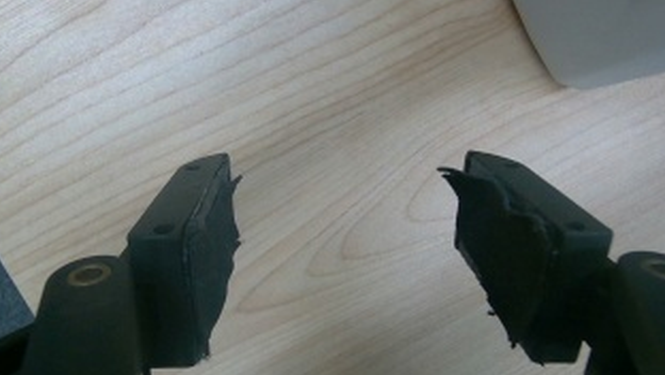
I'd like the distance from the camera to the surface at (380, 229). (Unit: cm) Just the number.
18.4
The surface at (550, 135) is how far from the spot near (640, 9)? (Unit: cm) Just the number.
6.1
For this image, is the surface at (229, 30) less than 8 cm away from the camera?
no
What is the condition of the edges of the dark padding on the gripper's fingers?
The edges of the padding are ragged and torn.
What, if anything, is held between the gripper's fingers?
Nothing is held between the gripper's fingers.
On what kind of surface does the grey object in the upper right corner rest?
The grey object rests on a surface with a light wood grain.
The spot near (640, 9) — depth? (Unit: cm) Just the number.
13.5
